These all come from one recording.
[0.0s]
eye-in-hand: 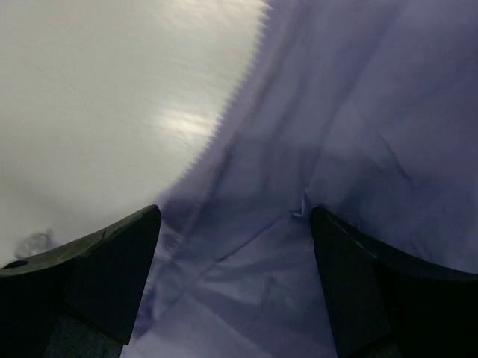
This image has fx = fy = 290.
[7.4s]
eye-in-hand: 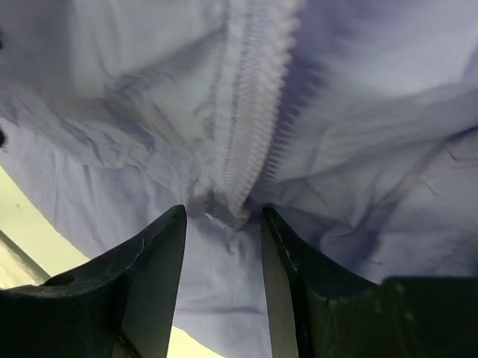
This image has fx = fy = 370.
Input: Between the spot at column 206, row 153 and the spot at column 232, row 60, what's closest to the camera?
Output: the spot at column 232, row 60
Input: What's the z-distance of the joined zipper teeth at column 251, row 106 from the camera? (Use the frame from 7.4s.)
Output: 9.9 cm
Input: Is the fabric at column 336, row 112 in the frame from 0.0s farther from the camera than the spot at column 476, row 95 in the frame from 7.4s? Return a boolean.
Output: true
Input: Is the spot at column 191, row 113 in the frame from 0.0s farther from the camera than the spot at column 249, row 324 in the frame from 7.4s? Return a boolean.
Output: false
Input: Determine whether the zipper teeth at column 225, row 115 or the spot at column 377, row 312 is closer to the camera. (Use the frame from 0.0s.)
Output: the spot at column 377, row 312
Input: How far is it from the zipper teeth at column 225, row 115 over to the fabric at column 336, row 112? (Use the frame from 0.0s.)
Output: 4.9 cm
